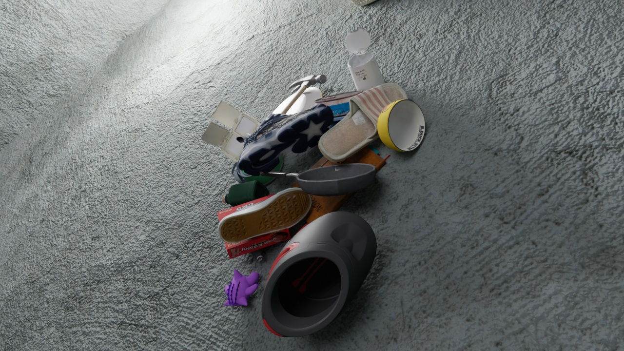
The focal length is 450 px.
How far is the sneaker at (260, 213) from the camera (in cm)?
106.4
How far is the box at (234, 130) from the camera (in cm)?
134.5
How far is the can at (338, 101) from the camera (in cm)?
117.6
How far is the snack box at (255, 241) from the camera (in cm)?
111.2
